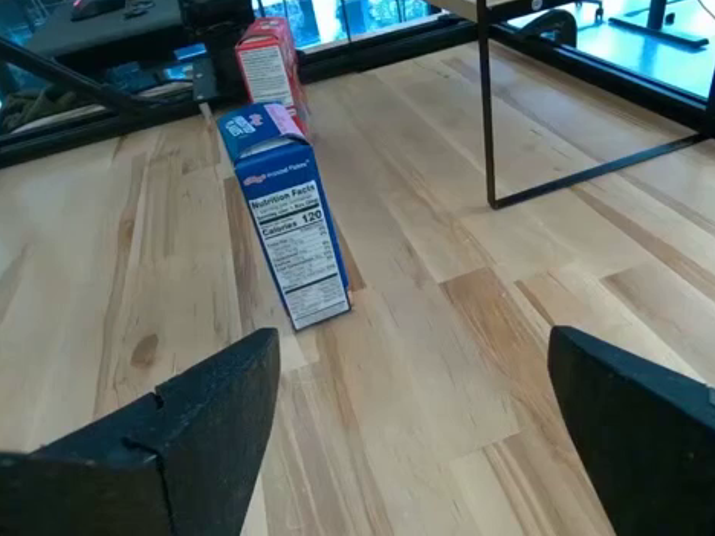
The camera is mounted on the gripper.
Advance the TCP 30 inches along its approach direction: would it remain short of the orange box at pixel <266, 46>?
no
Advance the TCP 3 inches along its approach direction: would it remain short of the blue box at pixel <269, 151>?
yes
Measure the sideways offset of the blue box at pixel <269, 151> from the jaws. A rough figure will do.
0.06 meters to the left
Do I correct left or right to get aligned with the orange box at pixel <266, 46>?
left
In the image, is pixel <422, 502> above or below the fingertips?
below
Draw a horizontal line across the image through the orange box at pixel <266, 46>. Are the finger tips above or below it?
below
